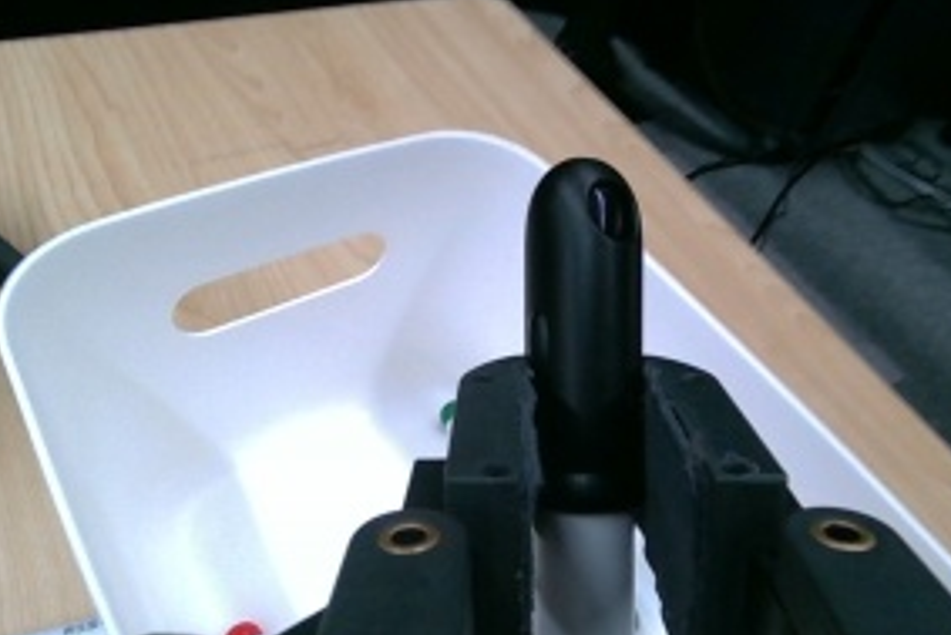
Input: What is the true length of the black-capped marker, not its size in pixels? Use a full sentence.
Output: Along its longest axis, the black-capped marker measures 1.9 inches.
